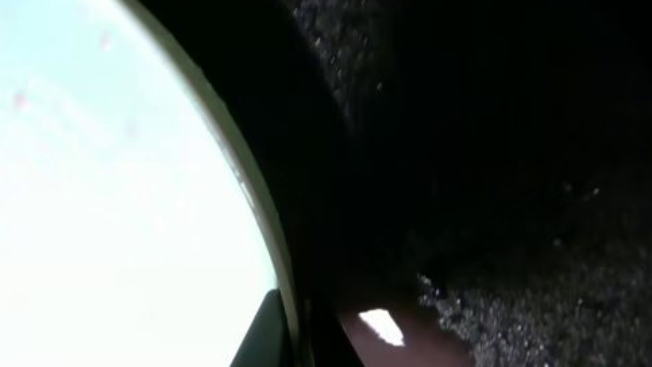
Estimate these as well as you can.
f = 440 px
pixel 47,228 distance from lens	11 cm.
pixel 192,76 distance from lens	9 cm.
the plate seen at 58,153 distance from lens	10 cm.
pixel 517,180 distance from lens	8 cm.
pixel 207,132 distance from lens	9 cm.
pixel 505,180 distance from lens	8 cm.
